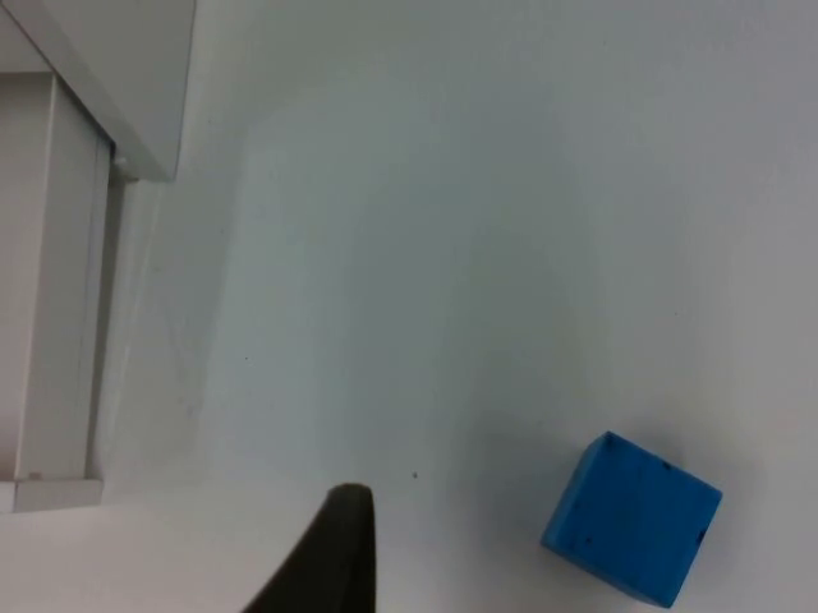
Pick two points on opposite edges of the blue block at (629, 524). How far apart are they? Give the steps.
Real span: about 5.2 cm
Edges: (602, 580), (662, 460)
Span in pixels = sqrt((662 - 602)^2 + (580 - 460)^2) = 134 px
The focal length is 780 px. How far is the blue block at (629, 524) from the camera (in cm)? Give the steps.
Depth = focal length * real span / span in pixels = 780 * 5.2 / 134 = 30.3 cm
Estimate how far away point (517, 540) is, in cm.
35.1
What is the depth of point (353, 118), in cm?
42.2
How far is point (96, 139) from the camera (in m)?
0.372
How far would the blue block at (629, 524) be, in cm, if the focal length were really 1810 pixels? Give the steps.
Depth = focal length * real span / span in pixels = 1810 * 5.2 / 134 = 70.2 cm
